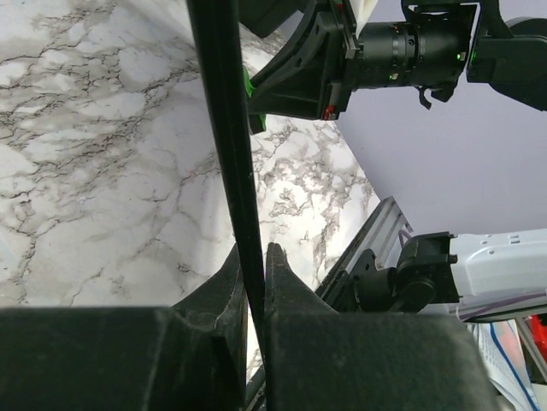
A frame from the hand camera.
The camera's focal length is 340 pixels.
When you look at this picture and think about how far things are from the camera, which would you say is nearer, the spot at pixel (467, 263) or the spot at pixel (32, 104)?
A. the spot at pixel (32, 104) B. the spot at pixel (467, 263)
A.
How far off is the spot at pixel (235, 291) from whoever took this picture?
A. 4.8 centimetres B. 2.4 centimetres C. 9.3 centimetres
C.
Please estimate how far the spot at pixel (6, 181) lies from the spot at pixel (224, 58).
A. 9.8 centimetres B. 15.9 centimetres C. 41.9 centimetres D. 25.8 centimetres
D.
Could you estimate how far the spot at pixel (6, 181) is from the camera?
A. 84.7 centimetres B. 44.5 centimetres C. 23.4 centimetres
C.
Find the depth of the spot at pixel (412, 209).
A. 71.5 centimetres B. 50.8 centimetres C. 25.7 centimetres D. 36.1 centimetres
A.
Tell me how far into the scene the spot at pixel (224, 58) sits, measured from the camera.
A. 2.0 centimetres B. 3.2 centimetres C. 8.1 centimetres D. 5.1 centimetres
D.
